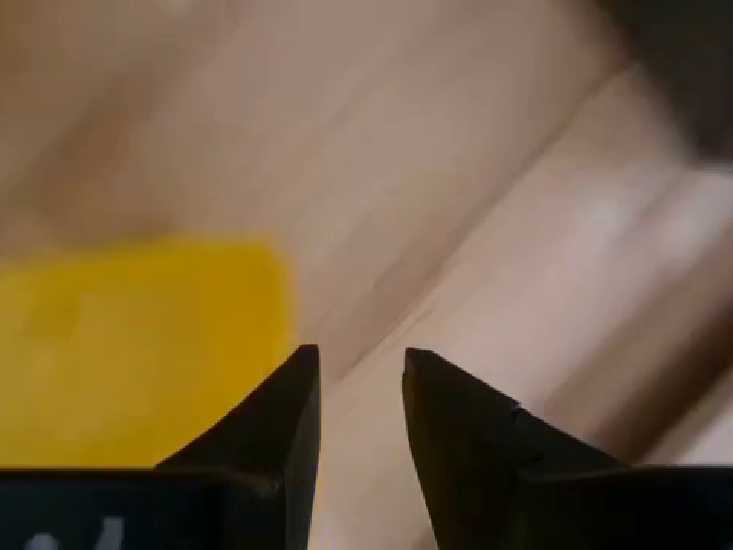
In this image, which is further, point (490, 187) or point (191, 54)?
point (490, 187)

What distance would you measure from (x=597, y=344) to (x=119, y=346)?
242mm

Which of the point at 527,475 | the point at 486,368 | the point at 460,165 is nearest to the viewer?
the point at 527,475

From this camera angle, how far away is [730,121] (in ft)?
0.757

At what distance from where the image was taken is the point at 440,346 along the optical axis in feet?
0.756

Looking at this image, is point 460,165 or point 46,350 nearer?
point 46,350

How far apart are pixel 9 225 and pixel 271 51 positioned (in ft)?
0.320

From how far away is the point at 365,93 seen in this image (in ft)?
0.586

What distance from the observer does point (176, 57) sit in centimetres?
14.7

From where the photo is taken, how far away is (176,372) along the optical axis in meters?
0.176

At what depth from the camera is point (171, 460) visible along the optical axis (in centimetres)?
5.8

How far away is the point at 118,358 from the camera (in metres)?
0.165

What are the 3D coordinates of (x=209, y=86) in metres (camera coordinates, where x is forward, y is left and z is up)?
(0.154, 0.050, 0.060)

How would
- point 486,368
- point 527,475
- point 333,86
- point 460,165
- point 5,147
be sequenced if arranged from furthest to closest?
point 486,368
point 460,165
point 333,86
point 5,147
point 527,475

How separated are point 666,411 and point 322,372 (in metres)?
0.229

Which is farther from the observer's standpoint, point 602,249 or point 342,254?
point 602,249

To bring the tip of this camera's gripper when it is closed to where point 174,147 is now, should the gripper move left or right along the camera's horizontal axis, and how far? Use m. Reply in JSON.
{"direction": "left", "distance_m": 0.062}

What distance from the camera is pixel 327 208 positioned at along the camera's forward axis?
0.185m

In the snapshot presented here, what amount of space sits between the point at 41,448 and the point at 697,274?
33.9 cm

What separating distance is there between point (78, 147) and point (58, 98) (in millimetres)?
14

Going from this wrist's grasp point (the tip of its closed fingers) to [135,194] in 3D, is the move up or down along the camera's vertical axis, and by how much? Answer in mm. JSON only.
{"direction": "up", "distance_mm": 45}

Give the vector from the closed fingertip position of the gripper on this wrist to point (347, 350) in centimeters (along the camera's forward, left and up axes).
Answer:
(9.8, 0.9, -1.3)

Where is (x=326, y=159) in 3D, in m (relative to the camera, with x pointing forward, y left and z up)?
(0.179, 0.015, 0.042)

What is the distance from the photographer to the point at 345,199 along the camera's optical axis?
0.614ft

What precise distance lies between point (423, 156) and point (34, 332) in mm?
152

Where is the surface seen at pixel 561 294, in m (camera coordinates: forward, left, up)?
(0.256, -0.096, -0.010)

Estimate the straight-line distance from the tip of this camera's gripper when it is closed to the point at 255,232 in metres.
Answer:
0.084
